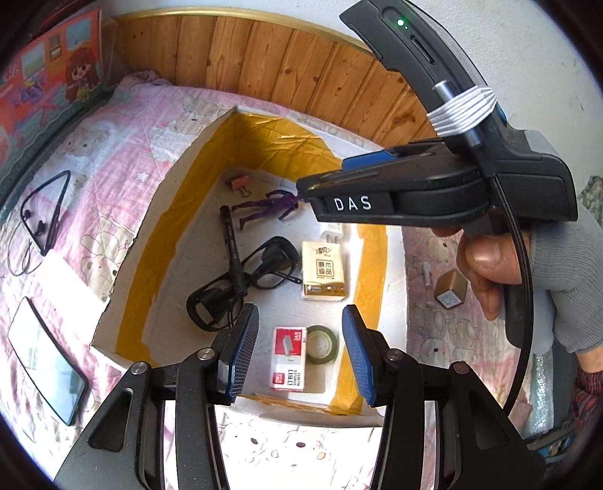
Are the camera and the surface at (367,417) separated by more than 10 inches?
[A] Yes [B] No

[B]

From this vantage point, how far off is the surface at (464,303)?
[A] 14.8 inches [B] 30.5 inches

[A]

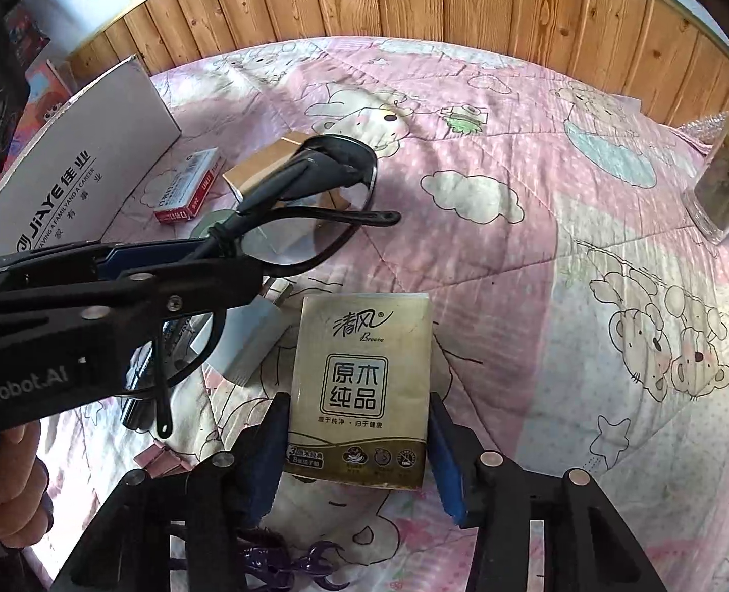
Are the camera and the surface at (318,468) separated by more than 2 inches?
[A] No [B] Yes

[B]

From this vantage point, how far off is the surface at (200,173)?
[A] 5.1 inches [B] 8.0 inches [C] 2.1 inches [D] 3.3 inches

[B]

